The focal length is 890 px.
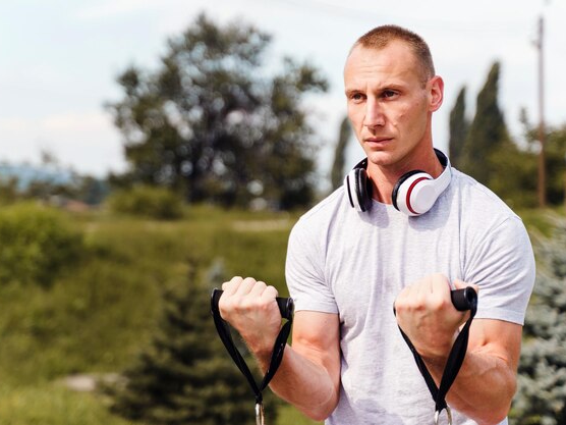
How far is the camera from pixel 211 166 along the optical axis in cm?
3743

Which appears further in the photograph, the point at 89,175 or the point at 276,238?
the point at 89,175

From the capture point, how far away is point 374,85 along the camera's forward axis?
2.46 meters

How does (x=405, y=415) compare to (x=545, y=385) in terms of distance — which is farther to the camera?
(x=545, y=385)

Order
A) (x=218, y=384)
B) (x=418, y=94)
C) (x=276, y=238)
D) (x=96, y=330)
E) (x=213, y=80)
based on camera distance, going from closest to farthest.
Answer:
(x=418, y=94) → (x=218, y=384) → (x=96, y=330) → (x=276, y=238) → (x=213, y=80)

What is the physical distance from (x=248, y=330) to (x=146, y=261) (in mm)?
17871

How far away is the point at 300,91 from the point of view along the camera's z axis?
35.7 metres

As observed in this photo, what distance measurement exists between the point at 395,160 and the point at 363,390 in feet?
2.19

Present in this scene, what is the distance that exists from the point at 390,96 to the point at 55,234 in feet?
59.3

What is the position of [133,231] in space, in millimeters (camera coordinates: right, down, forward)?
(-3480, 451, 20692)

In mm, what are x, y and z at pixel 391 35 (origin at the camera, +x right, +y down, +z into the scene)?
(306, -500, 2514)

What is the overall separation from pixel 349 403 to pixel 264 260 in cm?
1805

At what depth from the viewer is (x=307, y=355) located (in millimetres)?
2571

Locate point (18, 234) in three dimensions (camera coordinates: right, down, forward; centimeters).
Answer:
(-588, 50, 1969)

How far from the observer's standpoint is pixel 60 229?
19814 mm

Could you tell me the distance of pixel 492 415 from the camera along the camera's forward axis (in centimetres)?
238

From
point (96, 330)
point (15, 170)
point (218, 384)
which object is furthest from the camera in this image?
point (15, 170)

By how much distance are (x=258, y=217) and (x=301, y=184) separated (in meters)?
10.5

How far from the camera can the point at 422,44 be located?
8.39 ft

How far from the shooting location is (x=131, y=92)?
120 feet

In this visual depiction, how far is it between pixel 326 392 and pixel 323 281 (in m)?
0.32

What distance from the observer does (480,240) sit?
96.2 inches

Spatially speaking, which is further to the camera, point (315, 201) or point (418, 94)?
point (315, 201)
